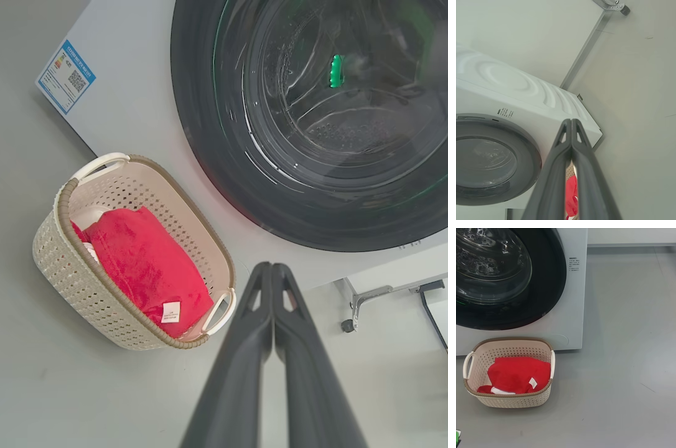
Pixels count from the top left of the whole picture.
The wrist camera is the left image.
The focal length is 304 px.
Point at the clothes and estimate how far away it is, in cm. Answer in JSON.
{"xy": [141, 264], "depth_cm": 40.4}
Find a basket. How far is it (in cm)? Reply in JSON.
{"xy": [72, 273], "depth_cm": 35.3}
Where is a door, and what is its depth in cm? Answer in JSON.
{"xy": [372, 118], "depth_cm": 45.1}
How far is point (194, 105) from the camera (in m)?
0.430
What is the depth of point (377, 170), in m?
0.467
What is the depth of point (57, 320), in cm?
40.5
